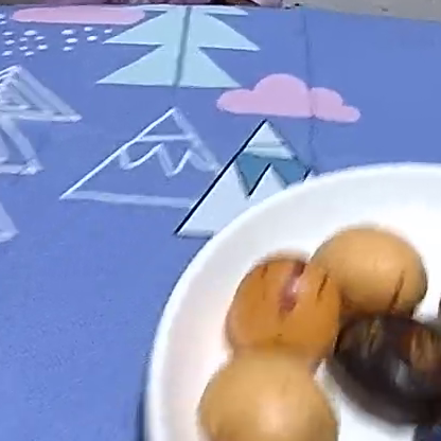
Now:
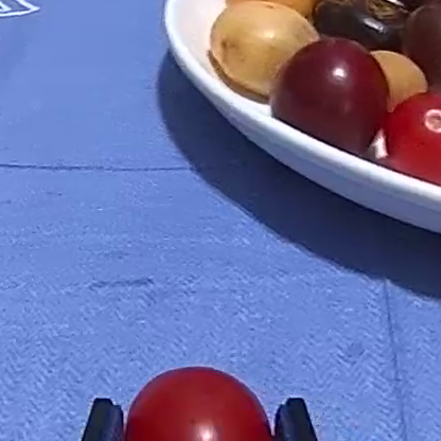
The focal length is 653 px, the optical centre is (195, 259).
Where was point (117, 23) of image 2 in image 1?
[105, 278]
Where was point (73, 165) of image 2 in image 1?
out of view
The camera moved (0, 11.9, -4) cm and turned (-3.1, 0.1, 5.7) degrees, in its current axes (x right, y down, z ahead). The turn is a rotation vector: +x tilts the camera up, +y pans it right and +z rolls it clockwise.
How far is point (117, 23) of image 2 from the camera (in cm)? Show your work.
In image 1: (105, 278)
Lens distortion: too large to triangulate
Depth: about 31.4 cm
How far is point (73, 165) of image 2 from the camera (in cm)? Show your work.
In image 1: out of view, so can't triangulate
Depth: about 23.1 cm
